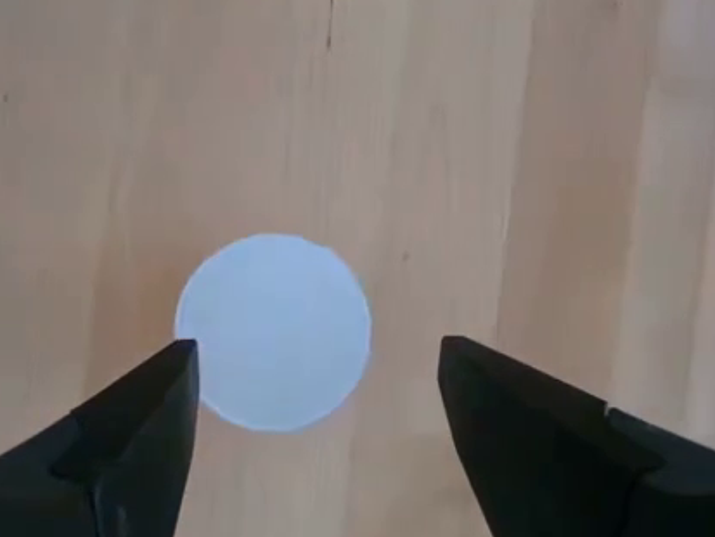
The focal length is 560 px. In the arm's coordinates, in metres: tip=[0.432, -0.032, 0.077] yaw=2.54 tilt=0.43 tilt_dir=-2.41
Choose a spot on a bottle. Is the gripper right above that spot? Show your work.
Bottle: at (274, 331)
Going straight down, the gripper lands at: (316, 362)
Gap right in the image: about -0.009 m
Gap up in the image: about 0.006 m
Image right, in the arm's axes = (cos(yaw), sin(yaw)) = (cos(2.54), sin(2.54)) = (-0.824, 0.566)
Image up, in the arm's axes = (-sin(yaw), cos(yaw)) = (-0.566, -0.824)
Move = gap right * image right + gap up * image up = -0.009 * (-0.824, 0.566) + 0.006 * (-0.566, -0.824) = (0.004, -0.010) m
New position = tip + move = (0.432, -0.032) + (0.004, -0.010) = (0.436, -0.042) m
Length of the move = sqrt(0.004^2 + (-0.010)^2) = 0.011 m
Lined up (within 0.02 m)? 0.011 < 0.02, so yes
